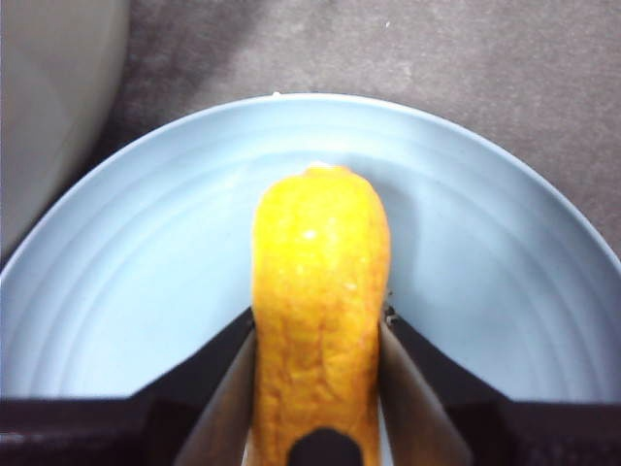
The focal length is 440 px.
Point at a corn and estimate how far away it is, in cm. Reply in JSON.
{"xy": [319, 282], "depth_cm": 10.5}
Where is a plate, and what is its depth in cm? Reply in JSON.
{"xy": [485, 244], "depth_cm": 13.8}
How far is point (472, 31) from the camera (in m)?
0.166
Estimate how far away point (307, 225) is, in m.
0.109
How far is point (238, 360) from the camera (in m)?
0.099
